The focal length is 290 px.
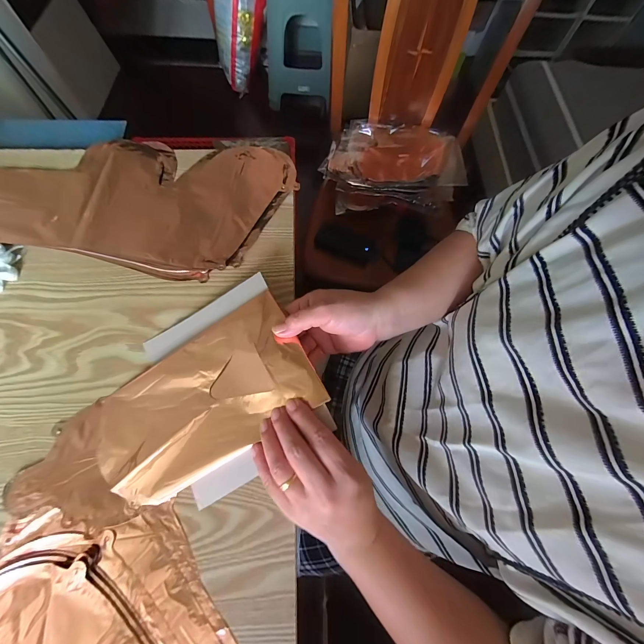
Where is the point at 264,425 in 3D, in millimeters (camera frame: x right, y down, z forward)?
(-53, 96, 266)

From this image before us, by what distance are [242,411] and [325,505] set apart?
117 mm

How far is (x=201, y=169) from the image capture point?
16.29 inches

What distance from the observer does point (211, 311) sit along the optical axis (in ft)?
1.084

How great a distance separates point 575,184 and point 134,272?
463 mm

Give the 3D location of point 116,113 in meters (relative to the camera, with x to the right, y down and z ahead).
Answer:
(-1.441, -1.459, 2.003)

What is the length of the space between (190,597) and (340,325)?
11.27 inches

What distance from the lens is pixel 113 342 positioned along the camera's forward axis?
343mm

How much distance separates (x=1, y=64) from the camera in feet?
2.584

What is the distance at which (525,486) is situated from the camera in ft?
0.645

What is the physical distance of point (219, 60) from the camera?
5.939 feet

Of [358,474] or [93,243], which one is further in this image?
[93,243]

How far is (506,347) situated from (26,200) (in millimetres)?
612

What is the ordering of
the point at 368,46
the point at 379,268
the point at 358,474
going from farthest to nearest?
the point at 368,46
the point at 379,268
the point at 358,474

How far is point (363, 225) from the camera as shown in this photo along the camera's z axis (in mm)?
771

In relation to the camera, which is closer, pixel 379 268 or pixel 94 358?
pixel 94 358

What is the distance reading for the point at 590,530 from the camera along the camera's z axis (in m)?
0.159

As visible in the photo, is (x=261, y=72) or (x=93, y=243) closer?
(x=93, y=243)

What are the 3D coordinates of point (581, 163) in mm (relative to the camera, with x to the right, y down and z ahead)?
(207, -126, 228)

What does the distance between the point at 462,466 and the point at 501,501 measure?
0.043m

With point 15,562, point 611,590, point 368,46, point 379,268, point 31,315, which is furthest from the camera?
point 368,46

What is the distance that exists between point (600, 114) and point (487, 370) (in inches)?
81.72

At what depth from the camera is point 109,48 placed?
5.663ft
